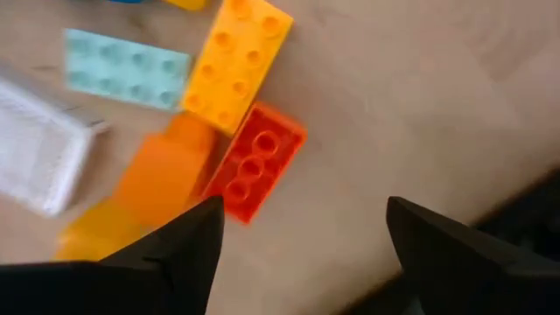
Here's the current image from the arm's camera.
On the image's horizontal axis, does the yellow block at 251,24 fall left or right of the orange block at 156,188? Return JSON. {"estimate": "right"}
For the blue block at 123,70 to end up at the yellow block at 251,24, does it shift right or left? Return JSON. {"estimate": "right"}
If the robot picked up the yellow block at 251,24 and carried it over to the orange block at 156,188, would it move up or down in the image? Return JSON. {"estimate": "down"}
